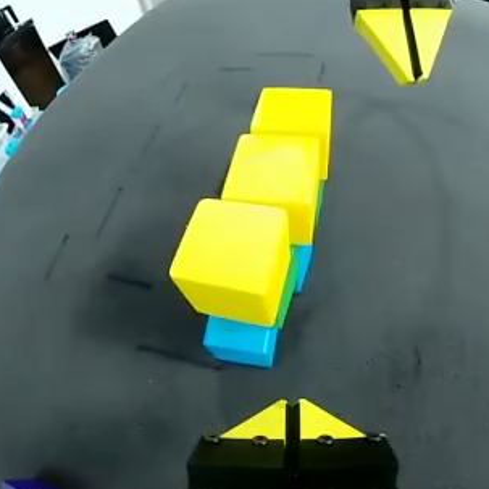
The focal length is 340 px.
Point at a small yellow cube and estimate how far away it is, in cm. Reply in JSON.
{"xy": [273, 170], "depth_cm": 11.2}
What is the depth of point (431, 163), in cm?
22.3
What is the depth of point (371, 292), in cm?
18.5
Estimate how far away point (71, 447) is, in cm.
15.4
